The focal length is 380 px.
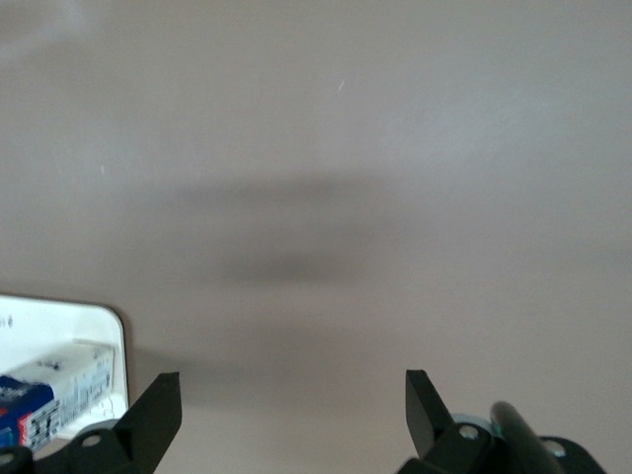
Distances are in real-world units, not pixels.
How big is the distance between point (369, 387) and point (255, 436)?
0.18 metres

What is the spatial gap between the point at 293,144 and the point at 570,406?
44.9cm

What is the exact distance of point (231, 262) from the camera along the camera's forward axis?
1.605 feet

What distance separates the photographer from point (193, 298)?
50.9 centimetres

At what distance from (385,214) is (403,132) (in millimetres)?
93

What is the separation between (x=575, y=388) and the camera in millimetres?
443

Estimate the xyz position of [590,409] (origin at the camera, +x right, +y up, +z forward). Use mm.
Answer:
(319, -201, 444)

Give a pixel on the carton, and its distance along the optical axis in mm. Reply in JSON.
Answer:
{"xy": [39, 395], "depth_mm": 425}

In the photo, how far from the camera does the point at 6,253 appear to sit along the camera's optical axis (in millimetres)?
549

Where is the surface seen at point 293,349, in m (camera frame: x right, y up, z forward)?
(-0.032, -0.144, 0.497)

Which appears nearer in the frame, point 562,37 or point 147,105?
point 562,37

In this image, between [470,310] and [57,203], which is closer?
[470,310]

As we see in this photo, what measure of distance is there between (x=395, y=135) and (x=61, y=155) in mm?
434

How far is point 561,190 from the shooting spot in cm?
40.5

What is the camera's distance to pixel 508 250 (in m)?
0.43

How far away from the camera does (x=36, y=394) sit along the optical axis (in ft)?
1.39

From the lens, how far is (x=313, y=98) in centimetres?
43.2

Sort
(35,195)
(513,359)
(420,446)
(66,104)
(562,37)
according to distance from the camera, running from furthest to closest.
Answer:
(35,195), (66,104), (513,359), (562,37), (420,446)
